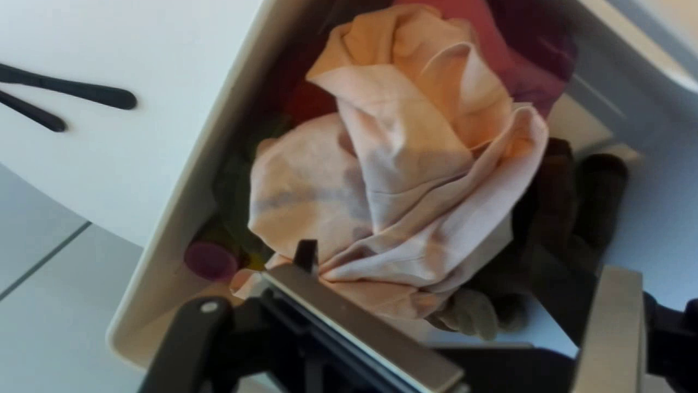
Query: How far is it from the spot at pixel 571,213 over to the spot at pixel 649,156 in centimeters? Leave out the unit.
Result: 9.3
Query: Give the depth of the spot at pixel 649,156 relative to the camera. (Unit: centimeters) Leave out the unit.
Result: 32.3
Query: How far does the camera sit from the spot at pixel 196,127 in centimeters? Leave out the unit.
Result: 37.3
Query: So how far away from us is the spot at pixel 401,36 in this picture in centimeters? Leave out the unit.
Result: 21.2
